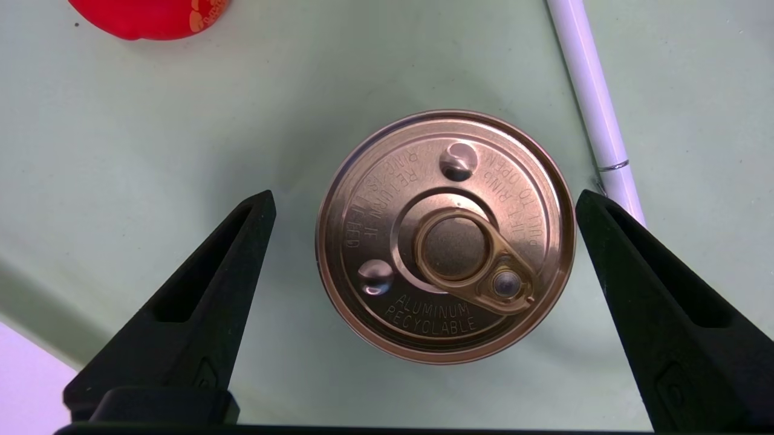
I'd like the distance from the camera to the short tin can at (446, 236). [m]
Looks like 0.103 m.

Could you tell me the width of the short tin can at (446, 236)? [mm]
Around 71 mm, I'd say.

